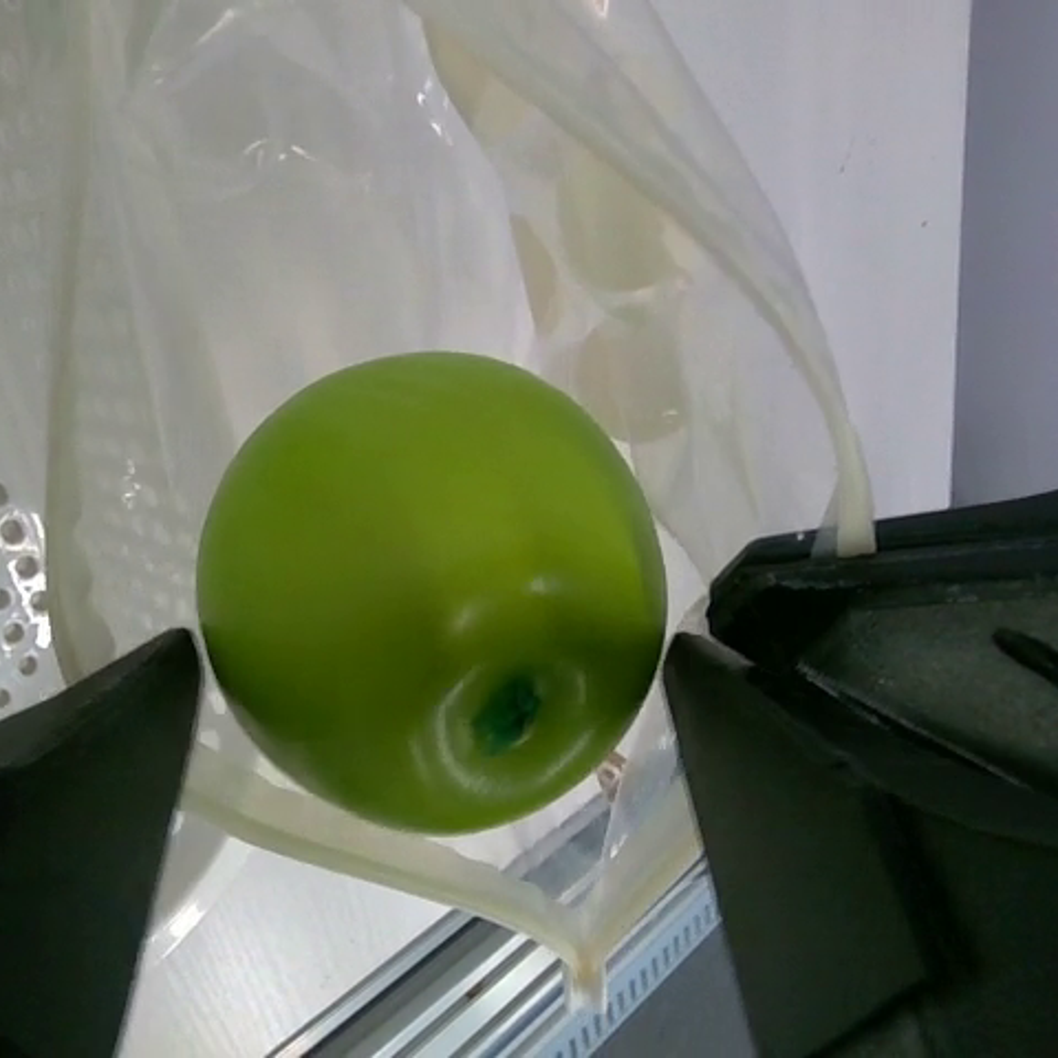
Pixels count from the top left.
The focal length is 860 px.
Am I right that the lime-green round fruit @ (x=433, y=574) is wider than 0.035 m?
Yes

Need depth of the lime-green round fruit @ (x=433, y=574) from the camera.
The camera is 115 mm from the lime-green round fruit @ (x=433, y=574).

